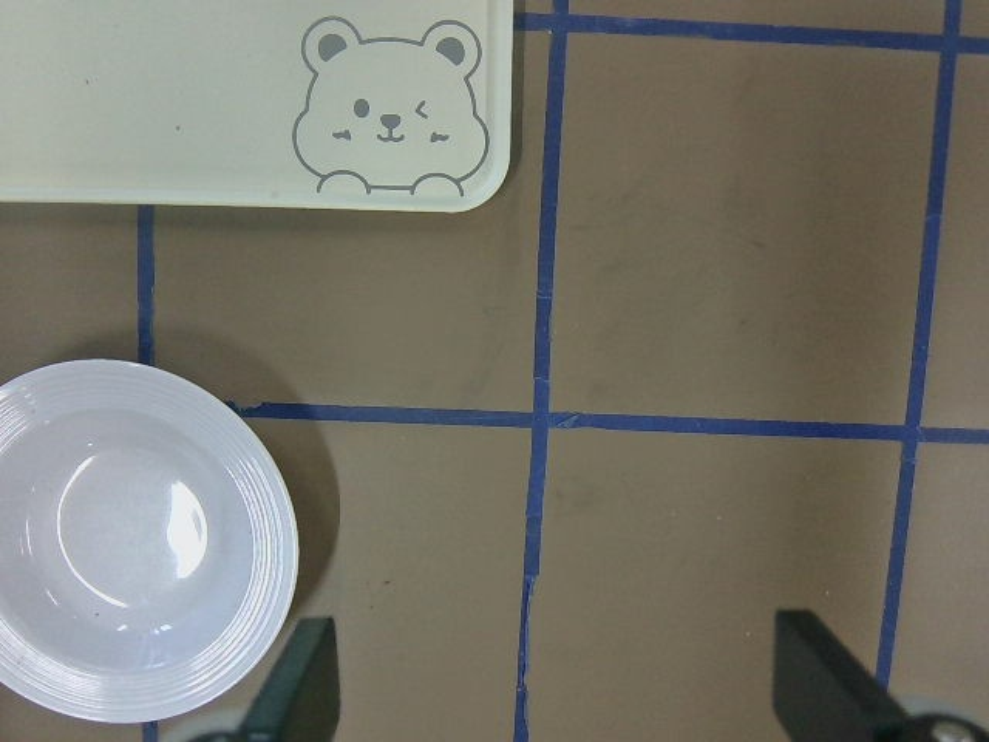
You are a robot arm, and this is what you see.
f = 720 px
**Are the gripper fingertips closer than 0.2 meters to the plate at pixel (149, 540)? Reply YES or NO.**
NO

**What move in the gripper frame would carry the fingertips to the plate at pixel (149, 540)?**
left by 0.232 meters, down by 0.081 meters and forward by 0.283 meters

